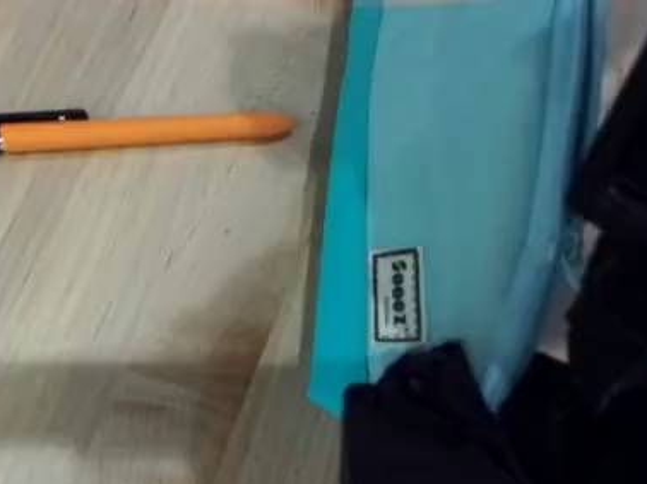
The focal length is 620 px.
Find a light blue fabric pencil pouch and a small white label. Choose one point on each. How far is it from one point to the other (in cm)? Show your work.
Light blue fabric pencil pouch: pixel (468, 105), depth ≈ 18.9 cm
Small white label: pixel (396, 264), depth ≈ 20.0 cm
Gap in the image plane ≈ 5.2 cm
Depth gap = 20.0 - 18.9 = 1.1 cm
Distance = √(gap in the image plane² + depth gap²) = √(5.2² + 1.1²) = 5.3 cm
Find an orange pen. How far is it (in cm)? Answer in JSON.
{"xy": [31, 130], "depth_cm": 23.1}
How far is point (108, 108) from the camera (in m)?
0.25
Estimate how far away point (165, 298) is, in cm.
24.2
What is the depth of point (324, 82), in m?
0.28
